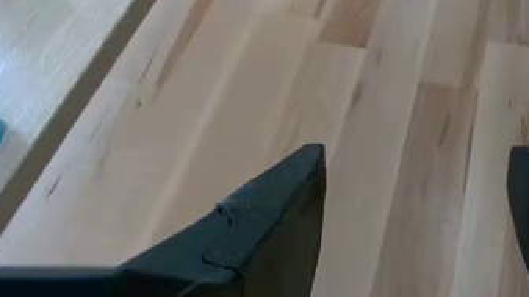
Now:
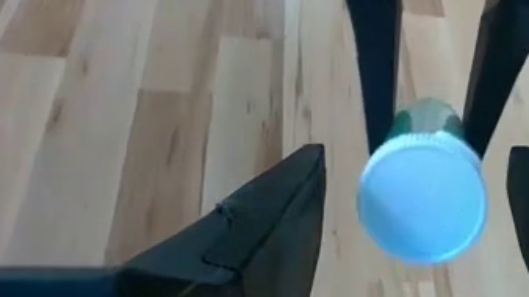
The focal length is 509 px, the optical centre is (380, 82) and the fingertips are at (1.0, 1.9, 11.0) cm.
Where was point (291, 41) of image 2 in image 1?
out of view
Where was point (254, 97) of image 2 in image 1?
[515, 96]
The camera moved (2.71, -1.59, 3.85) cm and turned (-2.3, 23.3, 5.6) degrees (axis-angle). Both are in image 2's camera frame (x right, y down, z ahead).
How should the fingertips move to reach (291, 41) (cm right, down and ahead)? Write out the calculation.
Match in image 1: out of view, so can't triangulate
Depth ≈ 36.4 cm
Right of the camera = (x - centre x) × depth / focal length = (291 - 380) × 36.4 / 509 = -6.4 cm
Down from the camera = (y - centre y) × depth / focal length = (41 - 82) × 36.4 / 509 = -2.9 cm
Offset = (right, down, depth) - fingertips = (-6.4, -2.9, 36.4) - (1.0, 1.9, 11.0) = (-7.4, -4.8, 25.4) cm
Between the fingers? no
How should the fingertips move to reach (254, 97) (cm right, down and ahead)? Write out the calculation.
Match in image 1: (515, 96)
Lens distortion: small
Without the rotation = (515, 96) rotated by (2.3, -23.3, -5.6) degrees = (304, 72)
Parallax in x = 304 - 254 = 50 px
Pixels from centre = 304 - 380 = -76 px
Depth = (focal length × move right - pixels from centre × move ahead) / parallax = (509 × 2.71 - (-76) × 3.85) / 50 = (1379.39 - (-292.6)) / 50 = 1671.99 / 50 = 33.4 cm
Right of the camera = (x - centre x) × depth / focal length = (254 - 380) × 33.4 / 509 = -8.3 cm
Down from the camera = (y - centre y) × depth / focal length = (97 - 82) × 33.4 / 509 = 1.0 cm
Offset = (right, down, depth) - fingertips = (-8.3, 1.0, 33.4) - (1.0, 1.9, 11.0) = (-9.3, -0.9, 22.4) cm
Between the fingers? no
